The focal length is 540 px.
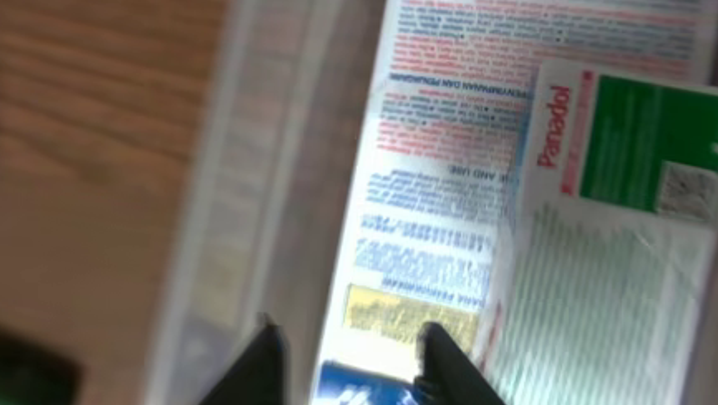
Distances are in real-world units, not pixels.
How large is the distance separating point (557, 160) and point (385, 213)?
5.6 centimetres

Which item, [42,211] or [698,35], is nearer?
[698,35]

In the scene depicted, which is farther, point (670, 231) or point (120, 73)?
point (120, 73)

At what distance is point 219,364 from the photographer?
22.5 cm

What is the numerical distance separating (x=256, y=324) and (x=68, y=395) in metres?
0.096

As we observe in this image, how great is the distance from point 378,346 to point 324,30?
0.123 metres

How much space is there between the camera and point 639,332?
5.40 inches

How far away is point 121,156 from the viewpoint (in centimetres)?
23.5

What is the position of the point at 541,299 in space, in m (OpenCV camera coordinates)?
(0.048, 0.025, 0.144)

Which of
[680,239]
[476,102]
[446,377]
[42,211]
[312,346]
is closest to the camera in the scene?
[446,377]

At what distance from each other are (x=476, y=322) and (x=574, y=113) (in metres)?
0.067

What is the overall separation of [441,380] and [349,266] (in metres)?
0.101

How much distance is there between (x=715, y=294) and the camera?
0.185 metres

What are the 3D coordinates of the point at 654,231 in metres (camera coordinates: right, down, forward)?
(0.074, 0.007, 0.137)

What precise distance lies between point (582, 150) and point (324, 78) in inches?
4.29

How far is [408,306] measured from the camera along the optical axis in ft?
0.562

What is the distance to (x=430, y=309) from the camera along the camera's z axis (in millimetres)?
169

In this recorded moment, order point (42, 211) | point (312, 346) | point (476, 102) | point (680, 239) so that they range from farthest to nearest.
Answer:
point (42, 211) > point (312, 346) > point (476, 102) > point (680, 239)

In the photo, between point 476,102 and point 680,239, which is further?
point 476,102

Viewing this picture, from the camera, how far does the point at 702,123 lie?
0.136 metres

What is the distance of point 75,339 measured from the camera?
0.240 meters

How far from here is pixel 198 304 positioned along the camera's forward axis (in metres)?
0.227

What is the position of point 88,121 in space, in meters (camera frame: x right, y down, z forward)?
(-0.122, -0.036, 0.239)
